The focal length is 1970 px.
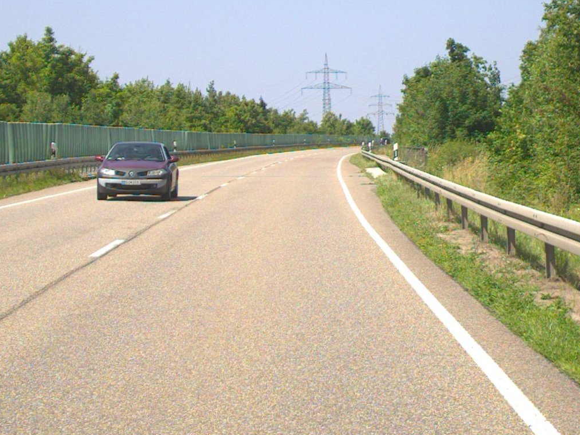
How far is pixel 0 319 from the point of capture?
1612 centimetres

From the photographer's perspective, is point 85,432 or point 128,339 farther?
point 128,339

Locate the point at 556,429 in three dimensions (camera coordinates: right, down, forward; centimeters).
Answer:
(138, 109, 1022)

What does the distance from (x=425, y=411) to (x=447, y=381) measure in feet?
4.57

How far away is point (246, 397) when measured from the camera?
11.3m

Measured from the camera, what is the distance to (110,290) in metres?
19.0

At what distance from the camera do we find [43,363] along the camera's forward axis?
1304 cm

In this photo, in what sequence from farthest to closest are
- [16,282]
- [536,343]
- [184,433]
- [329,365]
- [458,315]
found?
[16,282], [458,315], [536,343], [329,365], [184,433]

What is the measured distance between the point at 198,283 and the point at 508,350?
20.9 feet

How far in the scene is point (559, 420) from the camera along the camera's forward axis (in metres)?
10.6

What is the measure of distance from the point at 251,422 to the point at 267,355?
3085mm

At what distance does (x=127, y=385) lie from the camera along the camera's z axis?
12.0 metres

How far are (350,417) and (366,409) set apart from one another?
21 cm

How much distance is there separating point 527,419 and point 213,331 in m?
4.93

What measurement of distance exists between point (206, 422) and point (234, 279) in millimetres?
9797

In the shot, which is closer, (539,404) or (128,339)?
(539,404)

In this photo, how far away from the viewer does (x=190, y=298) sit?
1830 centimetres

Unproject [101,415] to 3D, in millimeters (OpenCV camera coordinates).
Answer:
(-1008, 1056, 10603)

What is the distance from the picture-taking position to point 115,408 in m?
10.9

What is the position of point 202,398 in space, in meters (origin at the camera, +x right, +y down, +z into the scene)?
(-0.50, 1.03, 11.33)

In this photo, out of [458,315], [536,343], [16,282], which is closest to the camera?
[536,343]

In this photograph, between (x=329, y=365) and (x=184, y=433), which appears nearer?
(x=184, y=433)

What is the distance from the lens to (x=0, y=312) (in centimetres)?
1657
